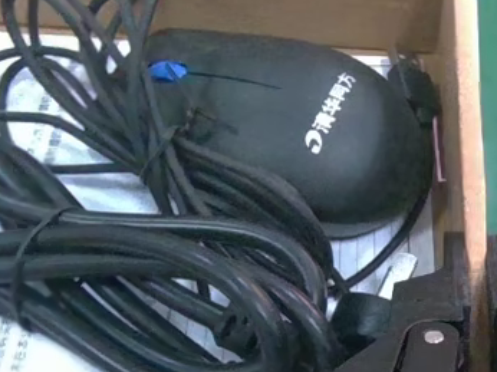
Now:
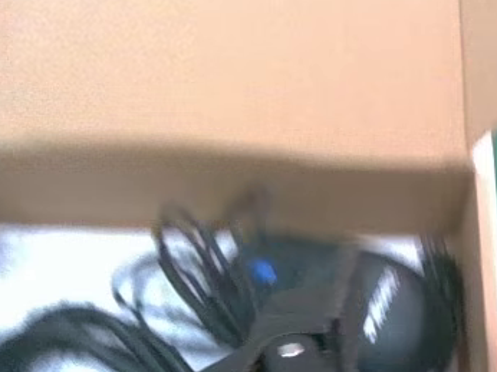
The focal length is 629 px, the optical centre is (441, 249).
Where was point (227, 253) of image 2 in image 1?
[122, 49]
